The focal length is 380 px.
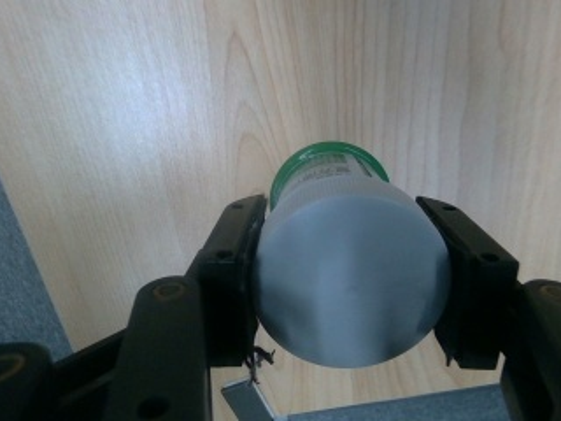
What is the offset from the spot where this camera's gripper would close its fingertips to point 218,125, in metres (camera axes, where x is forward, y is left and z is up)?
(0.077, 0.045, 0.048)

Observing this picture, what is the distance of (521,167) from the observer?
8.03 inches

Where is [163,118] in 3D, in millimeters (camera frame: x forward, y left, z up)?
(187, 56, 44)

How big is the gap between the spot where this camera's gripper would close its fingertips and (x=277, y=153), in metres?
0.092

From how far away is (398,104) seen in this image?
7.42 inches

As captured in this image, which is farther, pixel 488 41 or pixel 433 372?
pixel 433 372

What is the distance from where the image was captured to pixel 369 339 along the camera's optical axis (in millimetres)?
76

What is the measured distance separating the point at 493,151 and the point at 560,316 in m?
0.163

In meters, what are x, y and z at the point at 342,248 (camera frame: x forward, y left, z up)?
(0.072, -0.012, -0.007)

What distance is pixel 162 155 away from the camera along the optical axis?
0.193m

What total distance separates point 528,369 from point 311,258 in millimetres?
43

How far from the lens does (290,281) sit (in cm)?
7.6

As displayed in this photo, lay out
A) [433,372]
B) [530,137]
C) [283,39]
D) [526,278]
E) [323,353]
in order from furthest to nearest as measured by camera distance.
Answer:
[433,372]
[526,278]
[530,137]
[283,39]
[323,353]

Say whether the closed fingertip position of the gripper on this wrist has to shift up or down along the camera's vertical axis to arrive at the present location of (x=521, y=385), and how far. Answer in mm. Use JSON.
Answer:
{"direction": "down", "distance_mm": 25}

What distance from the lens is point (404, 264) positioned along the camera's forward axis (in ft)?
0.239

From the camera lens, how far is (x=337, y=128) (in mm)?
192

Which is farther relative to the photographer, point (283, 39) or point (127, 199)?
point (127, 199)

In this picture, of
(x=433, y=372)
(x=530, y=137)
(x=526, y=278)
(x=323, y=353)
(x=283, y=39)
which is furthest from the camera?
(x=433, y=372)

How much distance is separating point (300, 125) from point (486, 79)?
3.79 inches

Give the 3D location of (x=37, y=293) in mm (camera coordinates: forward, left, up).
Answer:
(928, 573, -197)

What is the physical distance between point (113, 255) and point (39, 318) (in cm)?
92.4

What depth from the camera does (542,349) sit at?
0.058 metres

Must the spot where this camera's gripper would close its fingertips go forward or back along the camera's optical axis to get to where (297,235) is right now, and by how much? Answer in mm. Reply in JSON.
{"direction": "back", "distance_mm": 38}

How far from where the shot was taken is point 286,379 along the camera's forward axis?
255 millimetres

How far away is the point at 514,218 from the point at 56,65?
0.251 m

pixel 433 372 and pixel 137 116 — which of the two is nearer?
pixel 137 116

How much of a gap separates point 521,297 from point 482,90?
15.3 centimetres
